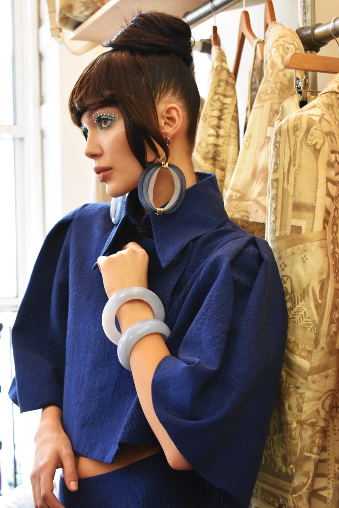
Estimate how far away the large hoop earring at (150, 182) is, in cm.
146.0
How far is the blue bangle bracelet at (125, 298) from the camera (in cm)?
144.0
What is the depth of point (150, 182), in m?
1.450
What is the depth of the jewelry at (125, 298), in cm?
144.0
